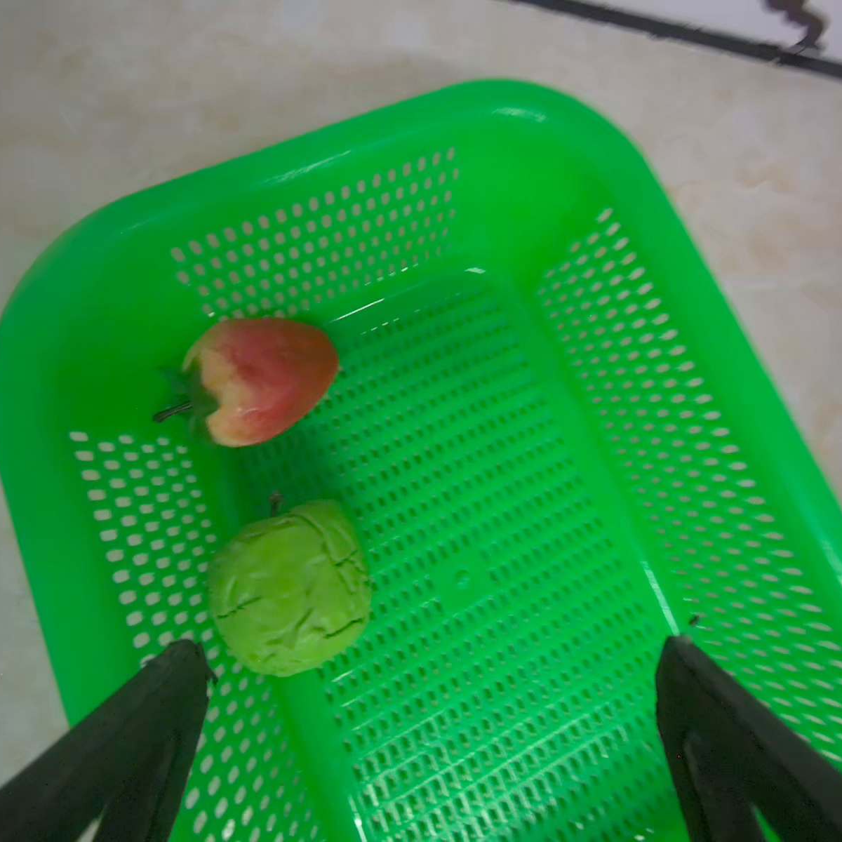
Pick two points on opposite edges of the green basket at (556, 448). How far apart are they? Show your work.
Real size ~ 27.1 cm
Opposite edges: (59, 688), (798, 437)
Size in the image = sqrt((798 - 59)**2 + (688 - 437)**2) = 780 px
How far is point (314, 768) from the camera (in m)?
0.227
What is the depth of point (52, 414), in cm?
16.8
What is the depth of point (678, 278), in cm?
19.8
